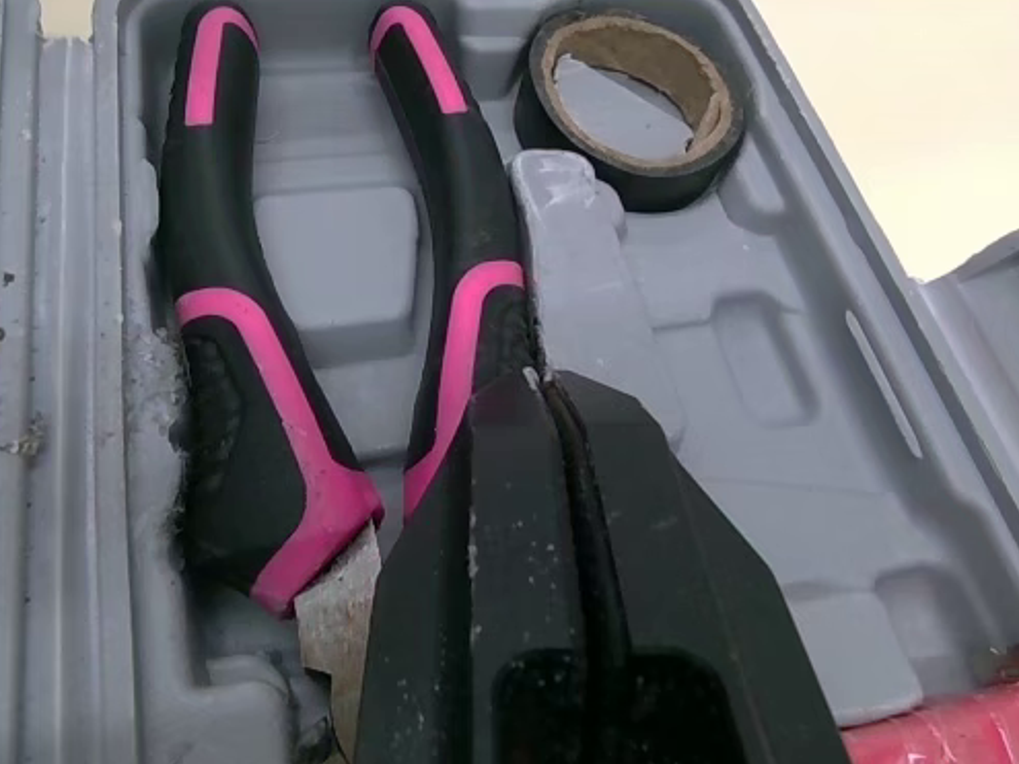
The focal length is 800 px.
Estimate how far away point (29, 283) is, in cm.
10.1
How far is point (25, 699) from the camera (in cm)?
7.9
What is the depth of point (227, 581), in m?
0.094
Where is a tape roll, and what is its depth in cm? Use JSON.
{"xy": [628, 44], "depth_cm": 15.1}
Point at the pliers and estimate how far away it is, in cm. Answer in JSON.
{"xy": [280, 503], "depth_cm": 9.3}
